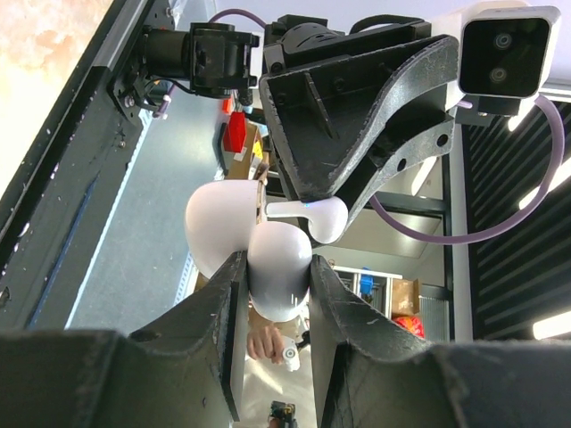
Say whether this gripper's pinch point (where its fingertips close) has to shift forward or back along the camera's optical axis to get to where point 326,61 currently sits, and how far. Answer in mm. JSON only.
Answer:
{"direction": "forward", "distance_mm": 42}

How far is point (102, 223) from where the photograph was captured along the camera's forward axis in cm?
46.4

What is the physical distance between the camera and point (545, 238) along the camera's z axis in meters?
3.231

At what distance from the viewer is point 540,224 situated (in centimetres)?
336.1

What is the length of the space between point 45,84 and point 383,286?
400.4 cm

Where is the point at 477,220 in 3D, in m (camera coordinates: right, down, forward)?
(2.092, 0.074, 4.230)

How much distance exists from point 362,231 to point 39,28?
16.113 ft

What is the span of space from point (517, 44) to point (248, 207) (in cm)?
17.8

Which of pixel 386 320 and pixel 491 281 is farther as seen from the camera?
pixel 491 281

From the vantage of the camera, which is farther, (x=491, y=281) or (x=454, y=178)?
(x=454, y=178)

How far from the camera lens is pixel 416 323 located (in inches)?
145.59

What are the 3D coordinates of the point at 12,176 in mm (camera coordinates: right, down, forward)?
(-235, -32, 323)

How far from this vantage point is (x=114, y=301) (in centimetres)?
52.7

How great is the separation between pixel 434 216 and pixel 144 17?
469.8 cm

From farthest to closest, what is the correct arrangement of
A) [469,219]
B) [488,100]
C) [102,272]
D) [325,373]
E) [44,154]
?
[469,219], [102,272], [44,154], [488,100], [325,373]

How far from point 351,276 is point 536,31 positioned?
4001mm

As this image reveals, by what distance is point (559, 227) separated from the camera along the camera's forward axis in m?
3.108

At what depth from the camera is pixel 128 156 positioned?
511 millimetres

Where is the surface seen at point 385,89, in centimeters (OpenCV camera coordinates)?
(4.5, -5.6, 17.4)

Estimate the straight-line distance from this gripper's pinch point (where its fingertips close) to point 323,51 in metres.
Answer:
0.119

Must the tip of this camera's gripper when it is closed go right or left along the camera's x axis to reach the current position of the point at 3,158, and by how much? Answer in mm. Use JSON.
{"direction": "left", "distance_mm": 229}

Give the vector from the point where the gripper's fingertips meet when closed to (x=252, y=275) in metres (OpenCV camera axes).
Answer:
(-0.008, 0.001, -0.020)

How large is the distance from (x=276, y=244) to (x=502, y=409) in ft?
0.315

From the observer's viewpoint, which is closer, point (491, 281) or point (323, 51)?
point (323, 51)

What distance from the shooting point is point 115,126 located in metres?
0.468

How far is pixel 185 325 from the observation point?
3.13 inches

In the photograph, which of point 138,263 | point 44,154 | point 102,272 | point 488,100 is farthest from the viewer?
point 138,263
